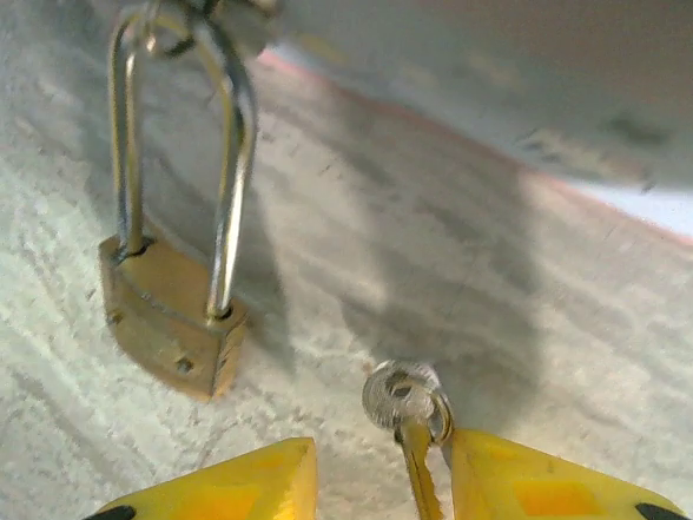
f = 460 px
1. How far is the small brass padlock at pixel <173, 317> laterally from where the fingertips are? Tell me briefly.
Roughly 37mm to the left for the small brass padlock at pixel <173, 317>.
2. you need to point at the small brass padlock at pixel <173, 317> - up or down in your camera picture? Tell me briefly.
Up.
